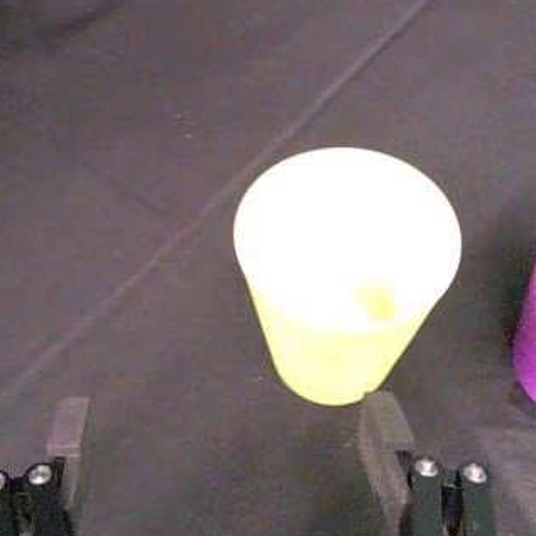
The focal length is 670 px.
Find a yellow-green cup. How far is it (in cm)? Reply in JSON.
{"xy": [349, 242], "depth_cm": 23.6}
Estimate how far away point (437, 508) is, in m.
0.142
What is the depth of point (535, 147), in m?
0.307
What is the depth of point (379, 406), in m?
0.167
